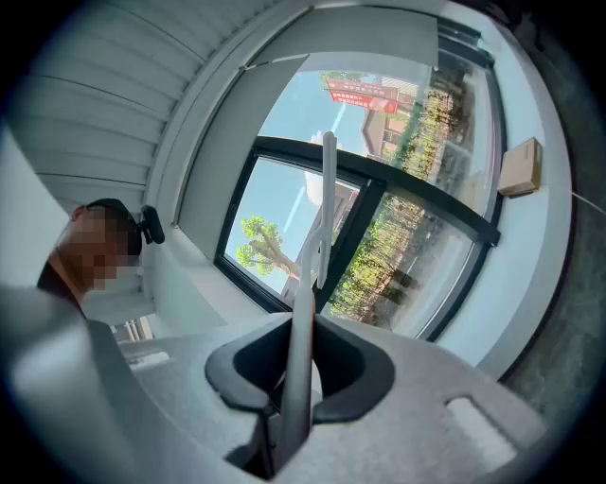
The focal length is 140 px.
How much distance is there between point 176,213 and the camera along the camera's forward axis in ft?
3.420

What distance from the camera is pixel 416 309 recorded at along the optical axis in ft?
1.951

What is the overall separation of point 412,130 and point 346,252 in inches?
26.71

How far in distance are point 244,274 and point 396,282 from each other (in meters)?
0.877

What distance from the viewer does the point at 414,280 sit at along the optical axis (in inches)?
23.47

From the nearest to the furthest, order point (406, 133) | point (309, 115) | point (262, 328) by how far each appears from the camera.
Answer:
point (262, 328) < point (406, 133) < point (309, 115)

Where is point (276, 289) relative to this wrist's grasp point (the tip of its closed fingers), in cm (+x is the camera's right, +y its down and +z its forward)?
(-16.7, 23.1, 73.6)

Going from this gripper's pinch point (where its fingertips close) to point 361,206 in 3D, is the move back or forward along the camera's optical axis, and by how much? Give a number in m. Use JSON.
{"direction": "forward", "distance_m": 0.480}

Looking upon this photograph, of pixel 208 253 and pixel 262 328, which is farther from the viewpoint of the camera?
pixel 208 253

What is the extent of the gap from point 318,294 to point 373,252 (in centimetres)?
34.3

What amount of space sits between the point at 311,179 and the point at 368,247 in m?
0.459

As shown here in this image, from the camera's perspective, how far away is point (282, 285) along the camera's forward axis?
32.55 inches

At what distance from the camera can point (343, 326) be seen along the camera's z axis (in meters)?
0.078

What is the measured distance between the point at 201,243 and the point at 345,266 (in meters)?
1.000

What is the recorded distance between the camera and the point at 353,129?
0.563 m

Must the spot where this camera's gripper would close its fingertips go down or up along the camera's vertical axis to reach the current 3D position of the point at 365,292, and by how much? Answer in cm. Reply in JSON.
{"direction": "down", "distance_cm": 20.4}

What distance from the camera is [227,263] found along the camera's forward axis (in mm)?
894

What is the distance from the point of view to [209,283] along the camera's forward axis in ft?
2.375

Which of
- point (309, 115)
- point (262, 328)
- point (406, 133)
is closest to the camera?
point (262, 328)

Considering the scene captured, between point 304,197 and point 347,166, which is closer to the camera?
point 347,166

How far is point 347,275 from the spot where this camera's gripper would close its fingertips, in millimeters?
659

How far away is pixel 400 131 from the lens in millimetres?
491

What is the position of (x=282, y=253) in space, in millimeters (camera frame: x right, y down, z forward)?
(-131, 60, 813)

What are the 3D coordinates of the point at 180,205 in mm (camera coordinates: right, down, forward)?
(-1150, -350, 1042)

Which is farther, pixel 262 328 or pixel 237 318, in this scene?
pixel 237 318

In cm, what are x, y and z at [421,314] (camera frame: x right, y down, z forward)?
(61.3, 37.4, 58.1)

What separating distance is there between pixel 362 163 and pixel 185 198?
1.408 m
